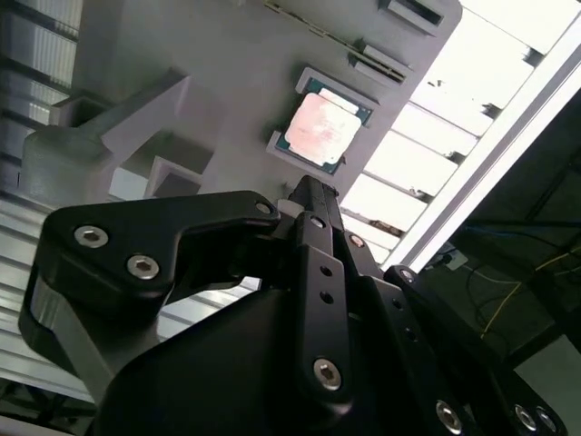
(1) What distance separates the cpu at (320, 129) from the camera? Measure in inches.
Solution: 9.7 inches.
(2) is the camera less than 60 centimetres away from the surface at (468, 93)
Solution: Yes.
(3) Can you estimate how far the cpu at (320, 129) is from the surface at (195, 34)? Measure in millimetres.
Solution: 103 millimetres.
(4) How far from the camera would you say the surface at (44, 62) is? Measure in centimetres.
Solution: 25.1 centimetres.
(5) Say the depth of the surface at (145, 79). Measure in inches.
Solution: 9.8 inches.
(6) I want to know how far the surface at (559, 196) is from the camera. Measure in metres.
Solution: 1.141 metres.
